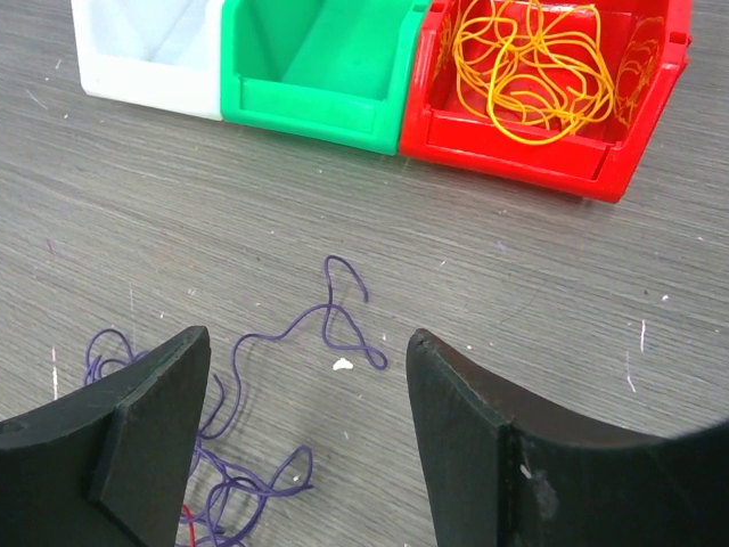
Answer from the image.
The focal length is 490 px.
Prompt: Were the photo reflected across its horizontal midline, where would the white bin at column 147, row 40 end up, left or right?
a: right
b: left
Response: b

Prompt: To push the red plastic bin at column 583, row 165 out of the shot without it ever being centred, should the camera turn left or right?
a: right
b: left
Response: b

